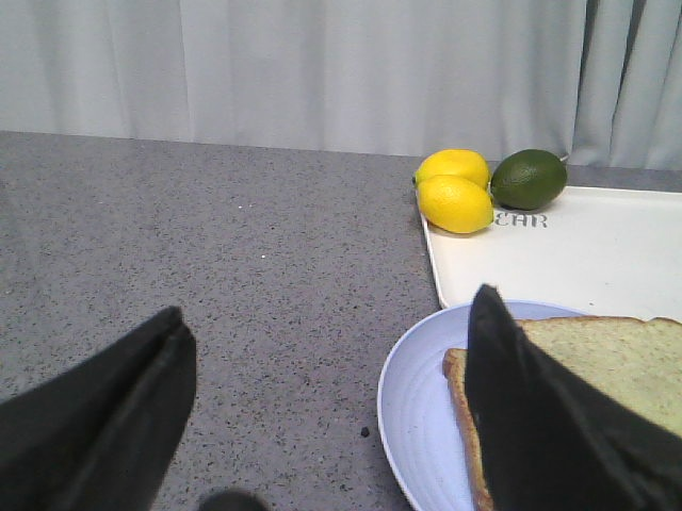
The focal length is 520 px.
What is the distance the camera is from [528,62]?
2.128 ft

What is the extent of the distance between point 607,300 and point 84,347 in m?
0.42

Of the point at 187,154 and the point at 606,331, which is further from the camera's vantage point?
the point at 187,154

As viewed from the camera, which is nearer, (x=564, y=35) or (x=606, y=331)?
(x=606, y=331)

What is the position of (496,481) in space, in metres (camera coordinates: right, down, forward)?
(0.029, 0.046, 0.098)

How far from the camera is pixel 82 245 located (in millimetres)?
489

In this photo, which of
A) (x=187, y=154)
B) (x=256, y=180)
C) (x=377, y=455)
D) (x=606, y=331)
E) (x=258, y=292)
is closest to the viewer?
(x=377, y=455)

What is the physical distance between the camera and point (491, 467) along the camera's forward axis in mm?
100

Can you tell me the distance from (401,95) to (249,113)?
196 mm

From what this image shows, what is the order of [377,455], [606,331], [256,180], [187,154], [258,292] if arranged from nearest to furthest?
[377,455] → [606,331] → [258,292] → [256,180] → [187,154]

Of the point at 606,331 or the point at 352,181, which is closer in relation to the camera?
the point at 606,331

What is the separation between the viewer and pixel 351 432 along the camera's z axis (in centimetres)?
32.8

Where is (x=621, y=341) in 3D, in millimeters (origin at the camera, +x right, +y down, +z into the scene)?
(192, 73, 363)

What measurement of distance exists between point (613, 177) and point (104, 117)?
66.9 cm

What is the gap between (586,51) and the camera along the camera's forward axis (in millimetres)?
650

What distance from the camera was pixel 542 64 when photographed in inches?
25.55

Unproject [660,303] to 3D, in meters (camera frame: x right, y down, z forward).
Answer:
(0.272, 0.060, 0.453)

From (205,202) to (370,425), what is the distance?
0.33m

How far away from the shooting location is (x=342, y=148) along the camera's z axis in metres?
0.71

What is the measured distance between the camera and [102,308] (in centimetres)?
41.7

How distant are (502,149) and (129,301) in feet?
1.66

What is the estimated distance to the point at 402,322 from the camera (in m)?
0.42

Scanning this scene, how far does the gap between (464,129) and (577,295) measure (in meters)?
0.31
